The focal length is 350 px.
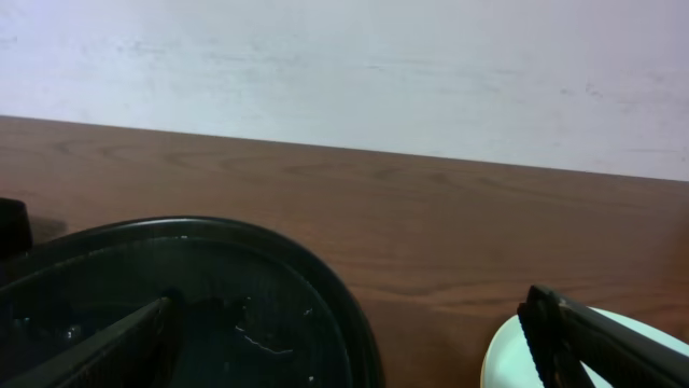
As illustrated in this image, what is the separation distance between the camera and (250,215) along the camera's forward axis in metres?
0.429

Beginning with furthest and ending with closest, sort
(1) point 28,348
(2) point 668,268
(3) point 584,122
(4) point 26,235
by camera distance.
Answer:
(3) point 584,122
(2) point 668,268
(4) point 26,235
(1) point 28,348

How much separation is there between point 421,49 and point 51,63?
625 millimetres

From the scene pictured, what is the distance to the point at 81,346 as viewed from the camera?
68mm

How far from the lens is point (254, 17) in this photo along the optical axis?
52.6 centimetres

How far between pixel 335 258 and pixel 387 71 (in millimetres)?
328

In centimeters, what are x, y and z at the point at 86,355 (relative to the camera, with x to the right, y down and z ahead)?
(-4.8, 3.0, 6.5)

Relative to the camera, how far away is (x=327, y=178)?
20.66 inches

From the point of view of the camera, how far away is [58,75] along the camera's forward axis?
0.605 m

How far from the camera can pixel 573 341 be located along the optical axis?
0.075 meters

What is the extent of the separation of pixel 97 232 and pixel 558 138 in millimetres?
669

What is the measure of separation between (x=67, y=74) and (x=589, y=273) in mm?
833

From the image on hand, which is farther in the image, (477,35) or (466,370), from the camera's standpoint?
(477,35)

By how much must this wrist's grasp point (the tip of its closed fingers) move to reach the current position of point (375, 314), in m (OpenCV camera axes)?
(0.030, 0.073, 0.215)

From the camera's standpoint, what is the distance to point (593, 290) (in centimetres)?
35.3

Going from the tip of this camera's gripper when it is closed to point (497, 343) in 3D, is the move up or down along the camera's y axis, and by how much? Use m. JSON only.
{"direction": "down", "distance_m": 0.081}

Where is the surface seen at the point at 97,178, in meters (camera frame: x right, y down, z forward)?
(-0.337, -0.020, 0.479)

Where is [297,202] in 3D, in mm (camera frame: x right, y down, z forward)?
(-58, 13, 462)

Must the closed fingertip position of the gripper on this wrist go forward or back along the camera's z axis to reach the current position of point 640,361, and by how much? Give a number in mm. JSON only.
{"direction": "back", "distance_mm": 36}

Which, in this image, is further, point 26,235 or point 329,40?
point 329,40

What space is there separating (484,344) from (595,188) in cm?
41.5

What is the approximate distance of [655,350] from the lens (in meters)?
0.060

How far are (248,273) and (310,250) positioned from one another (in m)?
0.071

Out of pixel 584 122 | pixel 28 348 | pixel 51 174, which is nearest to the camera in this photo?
pixel 28 348

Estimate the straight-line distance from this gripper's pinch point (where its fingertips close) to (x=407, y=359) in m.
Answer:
0.209

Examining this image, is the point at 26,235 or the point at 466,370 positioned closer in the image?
the point at 466,370

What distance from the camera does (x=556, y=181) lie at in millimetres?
566
